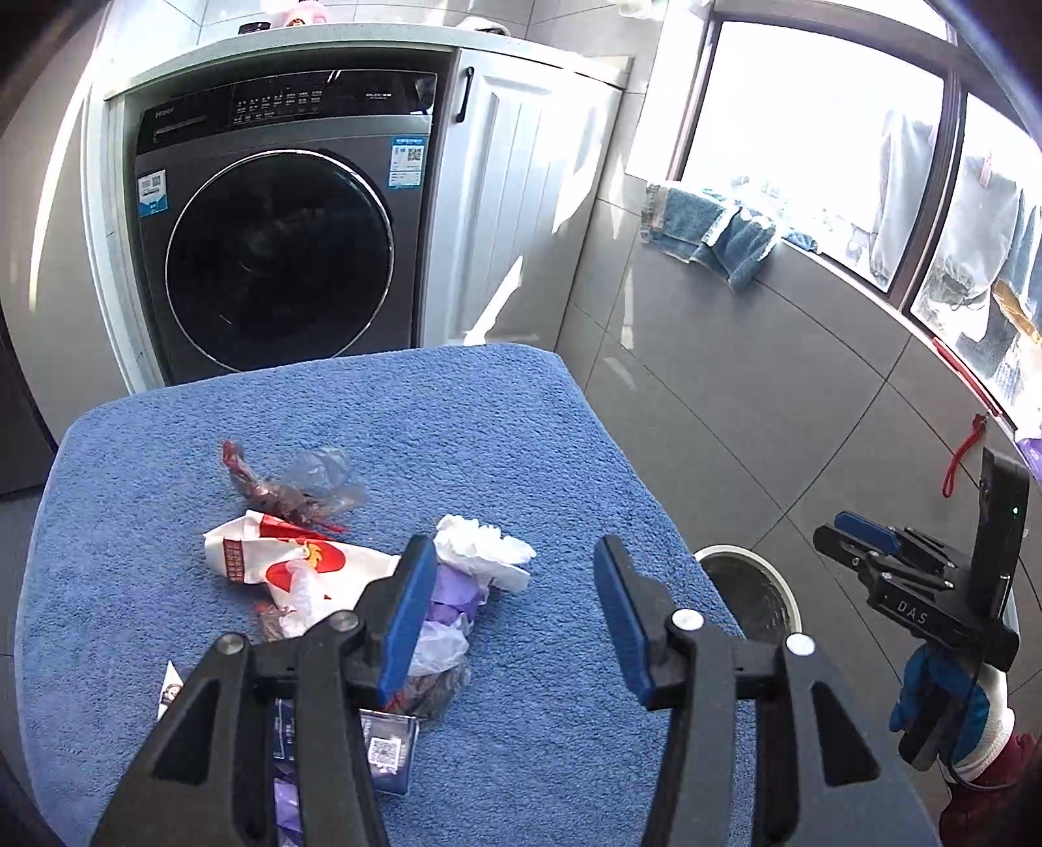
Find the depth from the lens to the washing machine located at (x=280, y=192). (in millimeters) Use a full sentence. The washing machine located at (x=280, y=192) is at a depth of 513 millimeters.
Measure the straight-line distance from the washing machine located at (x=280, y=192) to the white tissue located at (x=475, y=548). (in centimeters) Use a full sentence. The vector from the washing machine located at (x=280, y=192) to the white tissue located at (x=475, y=548) has a length of 69.5 centimeters.
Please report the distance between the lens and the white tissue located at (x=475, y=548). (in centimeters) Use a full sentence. The white tissue located at (x=475, y=548) is at a depth of 21.6 centimeters.
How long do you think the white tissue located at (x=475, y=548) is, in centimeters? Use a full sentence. The true length of the white tissue located at (x=475, y=548), not its pixel size, is 5.9 centimeters.
